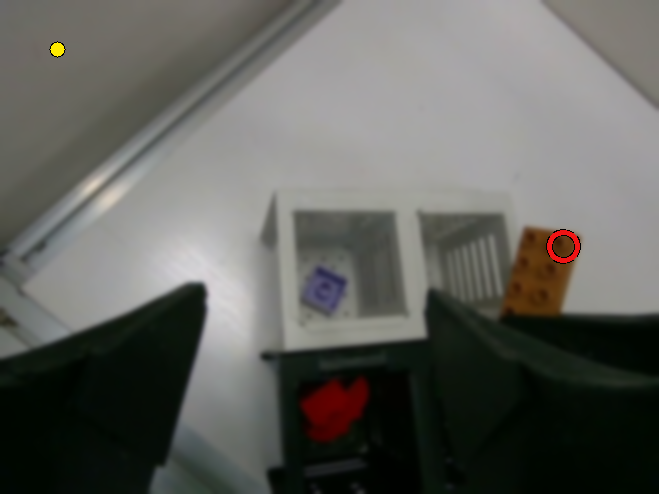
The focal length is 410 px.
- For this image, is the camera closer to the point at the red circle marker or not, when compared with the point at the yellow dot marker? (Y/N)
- Y
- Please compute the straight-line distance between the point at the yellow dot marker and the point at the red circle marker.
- A straight line from the point at the yellow dot marker to the point at the red circle marker would be 36cm long.
